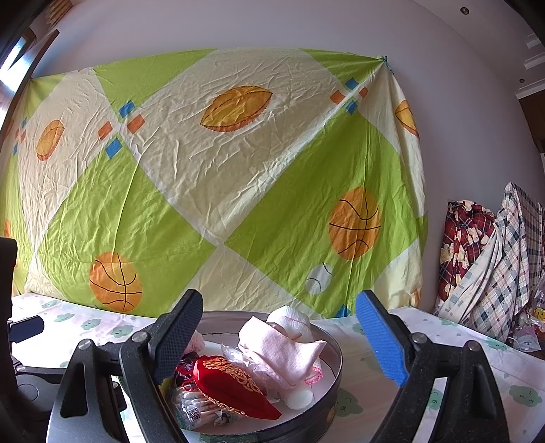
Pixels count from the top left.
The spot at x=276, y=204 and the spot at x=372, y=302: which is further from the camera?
The spot at x=276, y=204
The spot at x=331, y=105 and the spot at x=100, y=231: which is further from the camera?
The spot at x=331, y=105
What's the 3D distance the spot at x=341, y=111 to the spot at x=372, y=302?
48.9 centimeters
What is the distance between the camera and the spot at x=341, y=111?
45.6 centimeters
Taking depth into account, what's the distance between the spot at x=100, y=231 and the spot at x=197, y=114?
32.8 centimeters
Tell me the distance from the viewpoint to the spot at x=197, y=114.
40.4 centimeters
